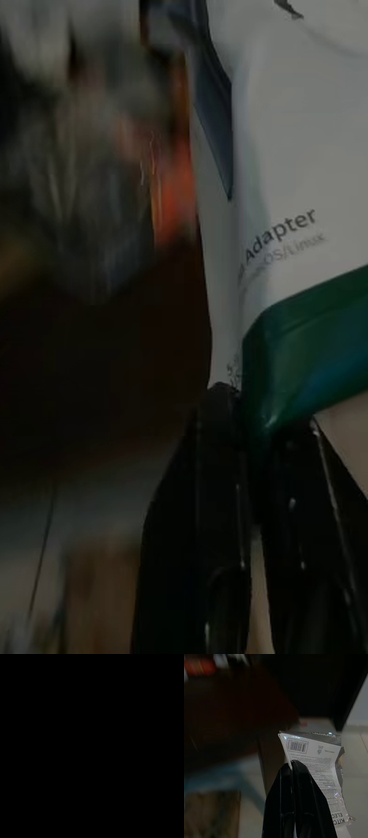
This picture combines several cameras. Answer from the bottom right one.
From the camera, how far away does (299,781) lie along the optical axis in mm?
81

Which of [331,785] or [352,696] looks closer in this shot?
[331,785]

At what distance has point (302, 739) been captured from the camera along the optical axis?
135 mm

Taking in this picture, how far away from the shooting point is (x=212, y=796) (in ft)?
2.85

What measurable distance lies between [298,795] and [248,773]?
89.2 cm

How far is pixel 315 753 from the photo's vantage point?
142 mm

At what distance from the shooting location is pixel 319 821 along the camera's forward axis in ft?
0.21

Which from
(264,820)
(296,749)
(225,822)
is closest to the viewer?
(264,820)

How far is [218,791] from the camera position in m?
0.88

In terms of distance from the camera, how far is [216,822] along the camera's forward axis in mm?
814

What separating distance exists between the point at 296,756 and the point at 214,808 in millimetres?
855

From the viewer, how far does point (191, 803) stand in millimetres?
853

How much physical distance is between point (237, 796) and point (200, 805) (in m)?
0.20

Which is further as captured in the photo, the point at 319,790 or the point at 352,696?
the point at 352,696

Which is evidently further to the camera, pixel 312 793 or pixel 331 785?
pixel 331 785

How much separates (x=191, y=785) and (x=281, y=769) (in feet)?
3.19

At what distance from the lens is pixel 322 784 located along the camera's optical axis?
14.2 centimetres

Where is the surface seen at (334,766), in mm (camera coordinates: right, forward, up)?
(58, 154, -21)

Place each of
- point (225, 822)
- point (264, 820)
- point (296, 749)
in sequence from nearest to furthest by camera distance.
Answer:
point (264, 820) → point (296, 749) → point (225, 822)

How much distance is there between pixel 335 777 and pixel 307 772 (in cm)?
7.7

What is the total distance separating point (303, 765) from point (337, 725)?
1.10 m

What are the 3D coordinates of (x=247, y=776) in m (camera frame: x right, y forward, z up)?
(-0.167, 0.923, -0.182)

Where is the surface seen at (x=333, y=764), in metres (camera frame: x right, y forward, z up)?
(0.057, 0.154, -0.019)
